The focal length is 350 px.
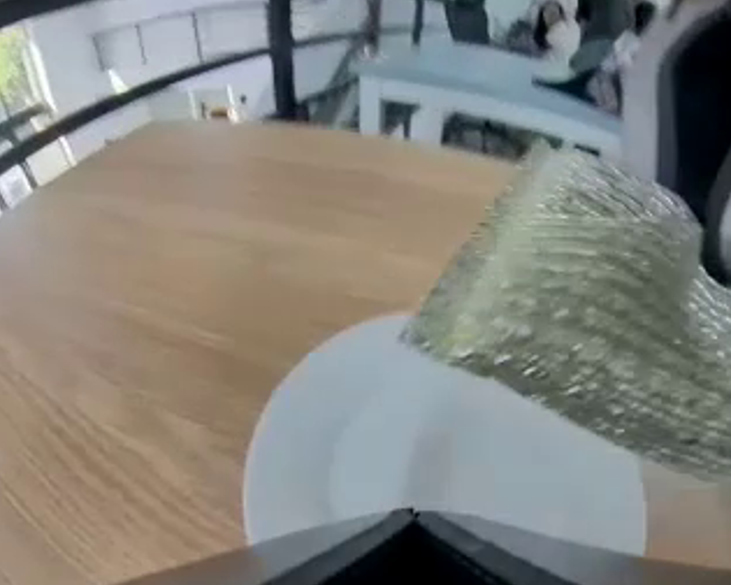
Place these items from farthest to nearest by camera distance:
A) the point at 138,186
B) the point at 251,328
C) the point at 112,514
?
the point at 138,186 > the point at 251,328 > the point at 112,514

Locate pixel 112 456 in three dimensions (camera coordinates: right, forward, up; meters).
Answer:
(-0.110, 0.124, -0.065)

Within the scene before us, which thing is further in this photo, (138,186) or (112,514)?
(138,186)

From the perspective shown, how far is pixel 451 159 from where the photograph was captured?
13.80 inches

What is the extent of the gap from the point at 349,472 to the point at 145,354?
119 mm

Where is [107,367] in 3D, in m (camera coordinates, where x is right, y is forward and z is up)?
(-0.131, 0.157, -0.034)

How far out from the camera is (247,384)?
0.153 metres

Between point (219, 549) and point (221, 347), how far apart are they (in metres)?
0.093

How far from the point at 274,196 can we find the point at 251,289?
0.359 ft

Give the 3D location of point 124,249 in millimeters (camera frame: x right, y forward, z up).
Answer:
(-171, 231, 34)

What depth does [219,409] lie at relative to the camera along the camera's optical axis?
0.470 ft

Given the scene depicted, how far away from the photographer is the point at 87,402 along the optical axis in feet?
0.467

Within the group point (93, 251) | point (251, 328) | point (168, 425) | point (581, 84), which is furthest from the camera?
point (581, 84)

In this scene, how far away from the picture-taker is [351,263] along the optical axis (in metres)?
0.218

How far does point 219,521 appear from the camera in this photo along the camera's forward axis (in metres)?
0.109

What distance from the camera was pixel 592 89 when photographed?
66.4cm

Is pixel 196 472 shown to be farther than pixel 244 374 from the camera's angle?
No

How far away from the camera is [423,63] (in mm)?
843

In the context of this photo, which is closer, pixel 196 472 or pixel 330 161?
pixel 196 472

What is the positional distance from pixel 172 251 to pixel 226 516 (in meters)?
0.177

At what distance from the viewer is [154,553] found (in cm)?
9.8

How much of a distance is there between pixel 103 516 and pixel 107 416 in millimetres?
46

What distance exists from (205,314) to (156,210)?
5.60 inches
